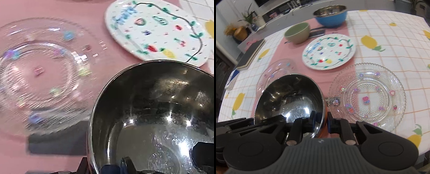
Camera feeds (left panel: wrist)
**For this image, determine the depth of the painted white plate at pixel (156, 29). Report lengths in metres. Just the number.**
0.309

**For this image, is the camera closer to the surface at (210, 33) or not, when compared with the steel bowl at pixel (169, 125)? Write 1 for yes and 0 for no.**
0

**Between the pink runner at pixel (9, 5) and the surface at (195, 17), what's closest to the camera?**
pink runner at pixel (9, 5)

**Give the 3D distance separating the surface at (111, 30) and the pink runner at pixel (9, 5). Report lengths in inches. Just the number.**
6.2

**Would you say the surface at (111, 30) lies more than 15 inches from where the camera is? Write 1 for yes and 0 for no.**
0

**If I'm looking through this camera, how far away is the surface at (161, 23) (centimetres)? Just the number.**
32.2

